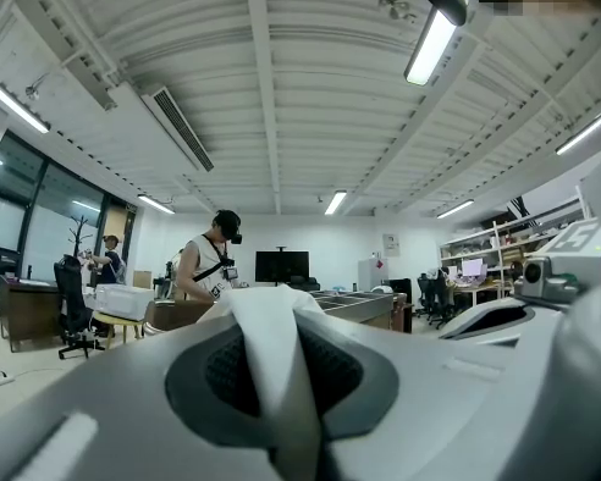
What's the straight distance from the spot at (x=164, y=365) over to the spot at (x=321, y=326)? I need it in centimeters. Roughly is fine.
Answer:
about 7 cm
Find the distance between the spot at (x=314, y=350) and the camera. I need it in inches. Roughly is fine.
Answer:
about 3 in
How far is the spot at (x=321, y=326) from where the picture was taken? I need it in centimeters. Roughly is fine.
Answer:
about 9 cm
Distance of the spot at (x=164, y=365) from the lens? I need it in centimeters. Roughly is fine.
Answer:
about 5 cm
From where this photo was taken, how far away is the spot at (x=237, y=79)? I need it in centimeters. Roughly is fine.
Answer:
about 155 cm
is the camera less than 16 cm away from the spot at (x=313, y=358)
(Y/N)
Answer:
Y
